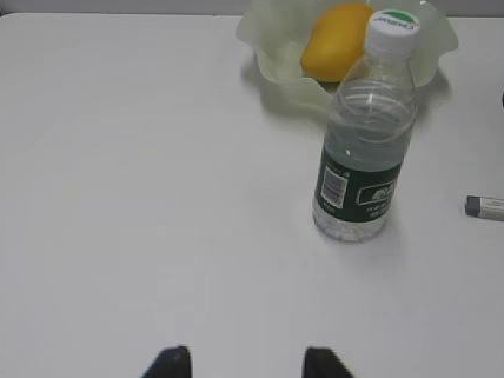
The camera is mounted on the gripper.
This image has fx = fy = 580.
width of the bottle:
0.055m
